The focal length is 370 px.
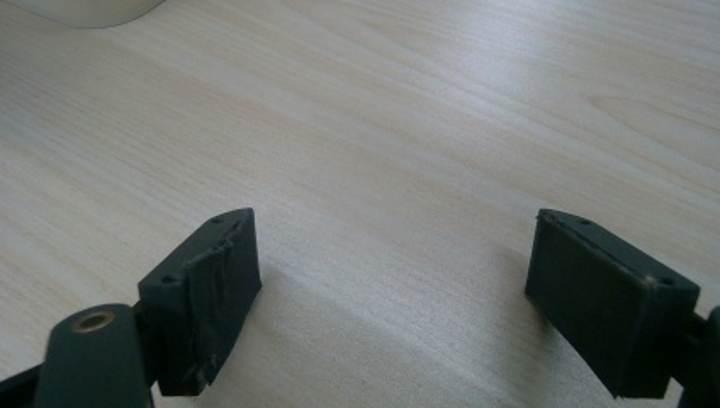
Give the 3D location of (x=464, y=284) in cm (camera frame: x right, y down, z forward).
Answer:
(3.0, 2.3, 10.4)

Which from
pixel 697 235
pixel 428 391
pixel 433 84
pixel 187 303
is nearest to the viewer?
pixel 187 303

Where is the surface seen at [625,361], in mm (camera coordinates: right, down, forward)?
(45, 27, 62)

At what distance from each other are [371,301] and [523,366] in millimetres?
42

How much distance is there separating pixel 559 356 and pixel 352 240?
6.3 cm

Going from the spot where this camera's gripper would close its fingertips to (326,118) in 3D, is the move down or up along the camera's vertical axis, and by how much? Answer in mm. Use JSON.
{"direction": "up", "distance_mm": 38}

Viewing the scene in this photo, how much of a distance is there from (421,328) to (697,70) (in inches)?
6.06

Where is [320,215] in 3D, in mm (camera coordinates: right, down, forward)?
(-12, 3, 115)

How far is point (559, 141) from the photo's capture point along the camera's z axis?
129 mm

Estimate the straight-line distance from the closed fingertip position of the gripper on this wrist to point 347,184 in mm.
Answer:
20

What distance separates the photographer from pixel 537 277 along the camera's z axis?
8.8cm

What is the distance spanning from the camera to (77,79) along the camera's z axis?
0.472ft

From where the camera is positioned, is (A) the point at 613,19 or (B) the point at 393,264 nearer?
(B) the point at 393,264

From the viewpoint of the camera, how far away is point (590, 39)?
0.156 metres

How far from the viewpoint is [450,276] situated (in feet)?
0.344

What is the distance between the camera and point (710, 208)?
4.56 inches

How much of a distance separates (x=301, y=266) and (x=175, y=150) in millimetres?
62

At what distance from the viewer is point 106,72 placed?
0.146m

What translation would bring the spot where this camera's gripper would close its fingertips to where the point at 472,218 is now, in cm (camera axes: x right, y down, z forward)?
(2.6, -0.2, 0.2)

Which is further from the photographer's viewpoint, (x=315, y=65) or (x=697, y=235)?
(x=315, y=65)

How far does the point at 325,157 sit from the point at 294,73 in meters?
0.043

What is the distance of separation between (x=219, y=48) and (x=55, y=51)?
0.068 m

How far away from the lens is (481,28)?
0.159 m

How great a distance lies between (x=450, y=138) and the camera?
129 mm

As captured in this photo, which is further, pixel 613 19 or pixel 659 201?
pixel 613 19

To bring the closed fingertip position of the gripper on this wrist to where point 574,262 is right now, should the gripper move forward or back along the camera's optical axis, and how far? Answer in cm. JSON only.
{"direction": "back", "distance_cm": 4.0}

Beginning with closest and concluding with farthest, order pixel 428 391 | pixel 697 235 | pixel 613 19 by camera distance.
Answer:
pixel 428 391
pixel 697 235
pixel 613 19
